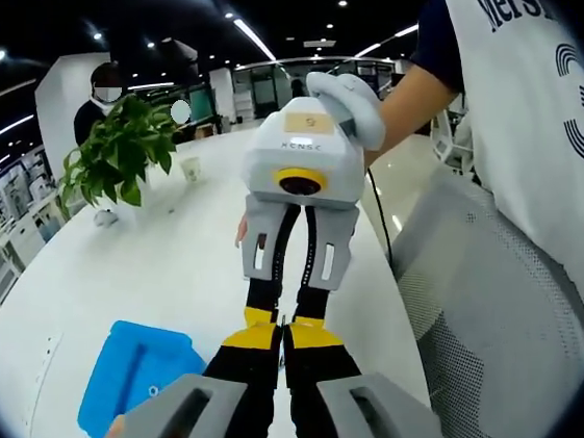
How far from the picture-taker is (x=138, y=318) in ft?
0.819

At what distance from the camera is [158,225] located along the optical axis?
48.3cm

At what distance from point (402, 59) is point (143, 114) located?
6.727 meters

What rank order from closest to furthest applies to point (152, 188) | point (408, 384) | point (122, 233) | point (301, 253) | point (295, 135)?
point (295, 135) → point (408, 384) → point (301, 253) → point (122, 233) → point (152, 188)

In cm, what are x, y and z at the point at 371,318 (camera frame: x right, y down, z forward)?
(9.9, 12.2, 24.0)

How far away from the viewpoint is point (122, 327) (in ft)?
0.611

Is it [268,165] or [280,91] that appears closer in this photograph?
[268,165]

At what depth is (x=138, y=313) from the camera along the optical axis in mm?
259

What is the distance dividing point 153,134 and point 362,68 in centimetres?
615.4

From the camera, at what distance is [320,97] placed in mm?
115

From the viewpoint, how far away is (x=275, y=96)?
5315mm

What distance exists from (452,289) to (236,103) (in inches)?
251.57

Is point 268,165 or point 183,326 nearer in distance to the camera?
point 268,165

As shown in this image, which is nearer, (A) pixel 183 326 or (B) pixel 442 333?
(B) pixel 442 333

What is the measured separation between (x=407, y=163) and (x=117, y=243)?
3.494 metres

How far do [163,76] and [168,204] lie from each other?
498.8 cm

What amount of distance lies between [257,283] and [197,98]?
5.605 ft

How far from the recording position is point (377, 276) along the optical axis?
29.7cm

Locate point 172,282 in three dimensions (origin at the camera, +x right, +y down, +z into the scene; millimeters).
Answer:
(-199, 106, 317)

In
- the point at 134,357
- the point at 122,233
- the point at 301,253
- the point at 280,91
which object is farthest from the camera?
the point at 280,91

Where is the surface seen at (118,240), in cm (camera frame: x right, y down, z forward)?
(-45.1, 5.4, 43.9)

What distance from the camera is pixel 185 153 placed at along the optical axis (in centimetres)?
115.3

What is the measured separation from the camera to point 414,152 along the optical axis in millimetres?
3443
